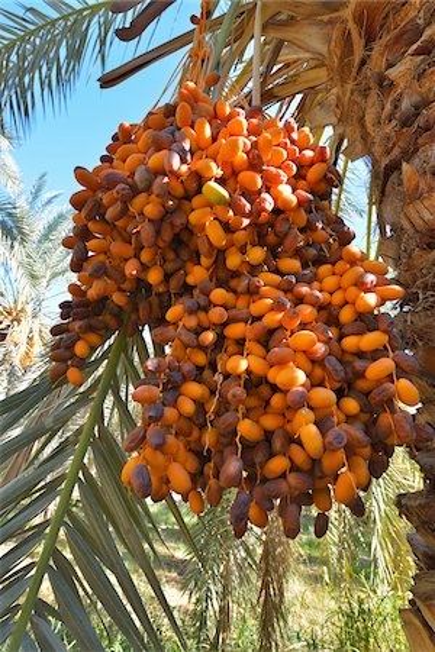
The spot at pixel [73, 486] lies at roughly 5.0 feet from the camera.
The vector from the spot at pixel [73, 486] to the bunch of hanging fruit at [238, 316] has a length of 1.5 feet.
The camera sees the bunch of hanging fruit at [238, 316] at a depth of 4.1 feet.
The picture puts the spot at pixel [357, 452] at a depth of 3.8 feet.
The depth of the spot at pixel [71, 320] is 4.9 feet.
